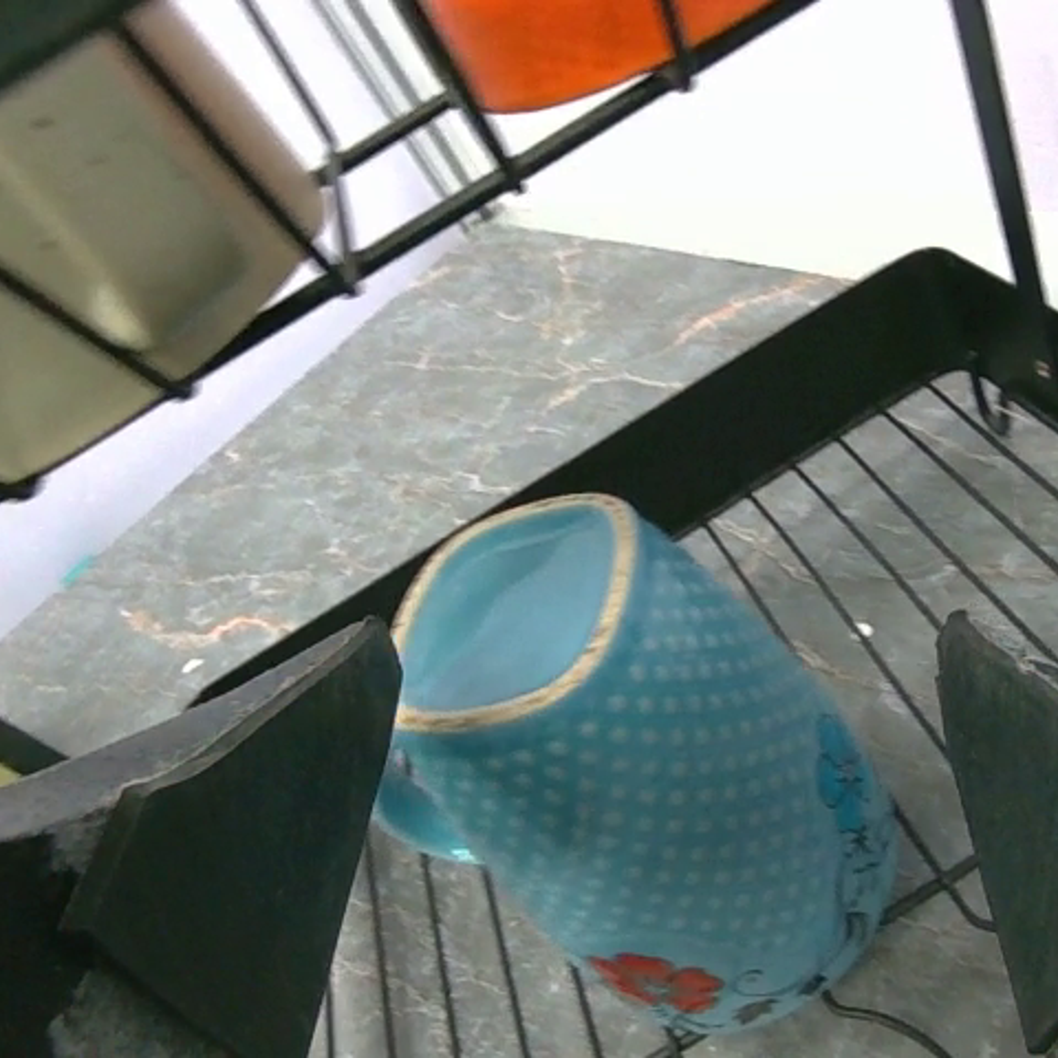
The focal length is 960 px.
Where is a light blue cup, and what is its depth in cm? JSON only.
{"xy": [629, 765], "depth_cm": 15.5}
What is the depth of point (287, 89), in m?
0.629
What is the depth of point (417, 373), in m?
0.552
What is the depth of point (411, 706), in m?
0.158
